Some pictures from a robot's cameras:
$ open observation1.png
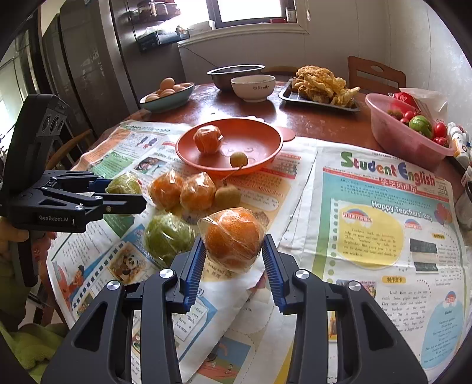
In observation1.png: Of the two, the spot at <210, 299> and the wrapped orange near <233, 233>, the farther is the spot at <210, 299>.
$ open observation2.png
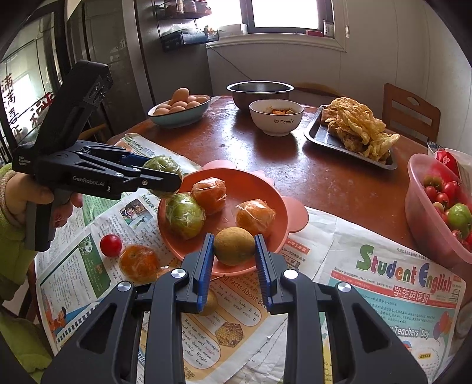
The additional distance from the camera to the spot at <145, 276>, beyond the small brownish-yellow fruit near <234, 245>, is 40 millimeters.
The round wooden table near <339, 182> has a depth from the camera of 245 millimeters.
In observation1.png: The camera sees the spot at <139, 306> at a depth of 62 millimeters.
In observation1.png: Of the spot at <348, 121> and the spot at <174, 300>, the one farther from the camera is the spot at <348, 121>.
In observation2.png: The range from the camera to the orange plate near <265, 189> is 218 millimeters.
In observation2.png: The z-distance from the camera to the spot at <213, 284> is 160 millimeters.
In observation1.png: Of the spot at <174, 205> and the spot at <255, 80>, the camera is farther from the spot at <255, 80>.
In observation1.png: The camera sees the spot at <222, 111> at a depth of 393 millimeters.
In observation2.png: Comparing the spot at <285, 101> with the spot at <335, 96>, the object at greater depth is the spot at <335, 96>.
